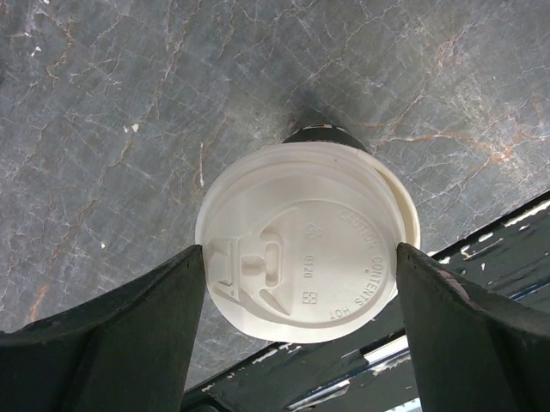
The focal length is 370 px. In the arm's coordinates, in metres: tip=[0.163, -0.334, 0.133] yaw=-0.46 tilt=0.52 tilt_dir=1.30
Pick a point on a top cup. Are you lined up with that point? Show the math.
Top cup: at (308, 216)
Spot straight below the gripper: (300, 253)
Error right in the picture ≈ 0.003 m
Error up in the picture ≈ 0.017 m
Picture right, in the arm's axes = (cos(yaw), sin(yaw)) = (cos(-0.46), sin(-0.46)) = (0.896, -0.444)
Picture up, in the arm's axes = (-sin(yaw), cos(yaw)) = (0.444, 0.896)
Move = error right × picture right + error up × picture up = 0.003 × (0.896, -0.444) + 0.017 × (0.444, 0.896) = (0.010, 0.014) m
Target = tip + move = (0.163, -0.334) + (0.010, 0.014) = (0.173, -0.320) m
Distance to move = √(0.010² + 0.014²) = 0.017 m
Lined up (within 0.02 m)? 0.017 < 0.02, so yes
